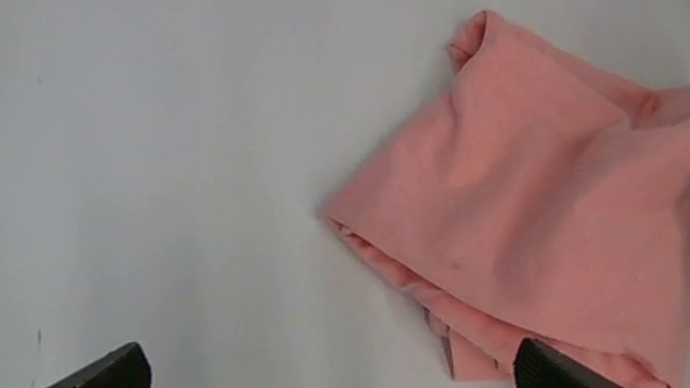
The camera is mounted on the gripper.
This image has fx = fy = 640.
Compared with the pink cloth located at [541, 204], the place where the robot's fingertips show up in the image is lower.
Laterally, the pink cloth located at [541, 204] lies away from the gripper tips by 11 cm right.
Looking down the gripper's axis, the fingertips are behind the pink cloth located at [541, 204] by 16 cm.
